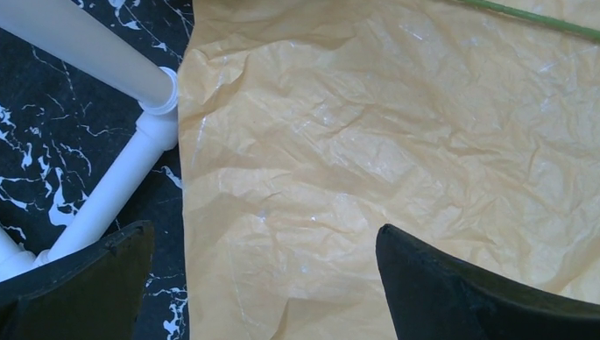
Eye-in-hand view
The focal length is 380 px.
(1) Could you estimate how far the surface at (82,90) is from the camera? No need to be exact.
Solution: 0.31 meters.
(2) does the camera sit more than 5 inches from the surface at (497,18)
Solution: Yes.
